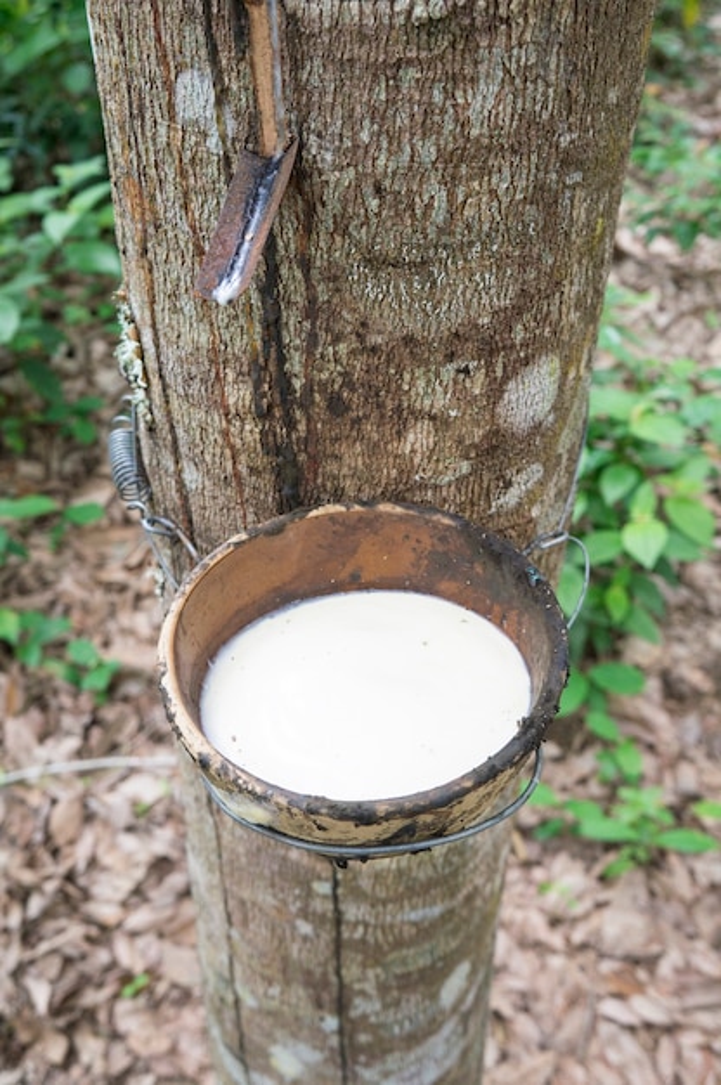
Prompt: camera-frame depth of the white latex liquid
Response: 48.3 centimeters

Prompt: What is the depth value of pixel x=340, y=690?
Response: 48.5 centimeters

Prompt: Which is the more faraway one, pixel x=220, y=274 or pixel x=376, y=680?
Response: Pixel x=376, y=680

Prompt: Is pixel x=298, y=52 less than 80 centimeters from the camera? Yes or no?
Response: Yes

